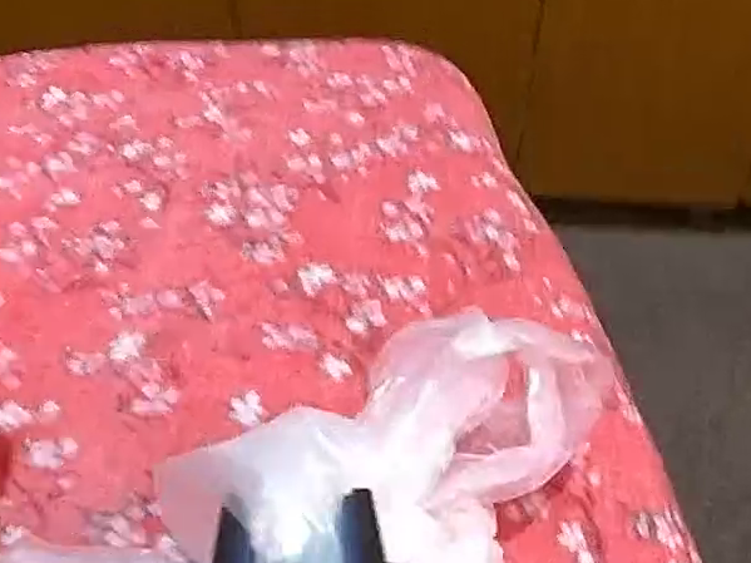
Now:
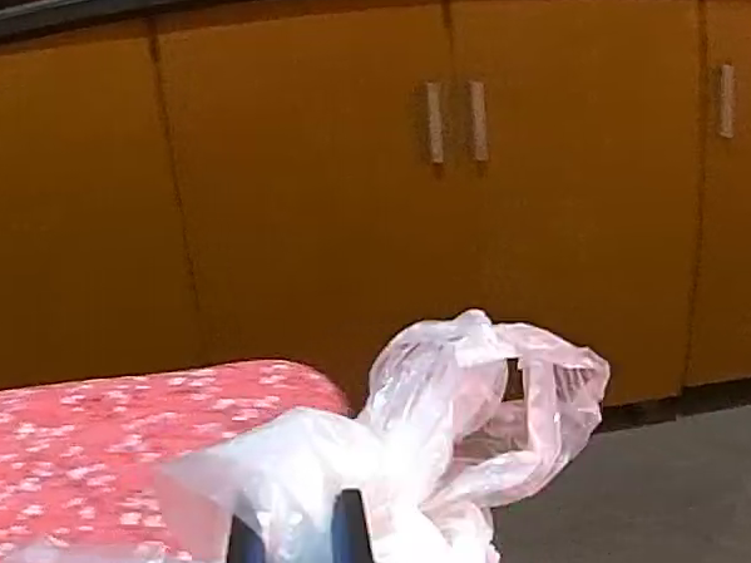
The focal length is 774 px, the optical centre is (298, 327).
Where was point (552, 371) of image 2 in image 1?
moved
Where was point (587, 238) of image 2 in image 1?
[675, 18]
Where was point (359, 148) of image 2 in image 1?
out of view
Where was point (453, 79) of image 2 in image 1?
out of view
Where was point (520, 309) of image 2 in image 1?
[592, 77]
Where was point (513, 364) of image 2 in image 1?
moved
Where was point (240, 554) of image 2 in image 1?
on the gripper
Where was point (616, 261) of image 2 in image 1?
[700, 50]
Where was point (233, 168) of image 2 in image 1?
out of view
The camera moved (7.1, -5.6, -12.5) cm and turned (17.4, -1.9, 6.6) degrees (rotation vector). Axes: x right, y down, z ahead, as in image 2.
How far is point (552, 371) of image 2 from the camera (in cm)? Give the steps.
In image 1: it moved, so can't triangulate
Depth by eye: about 15.3 cm
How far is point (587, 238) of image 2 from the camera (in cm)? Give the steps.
In image 1: (675, 18)
Lens distortion: too large to triangulate
Depth by eye: about 107.0 cm
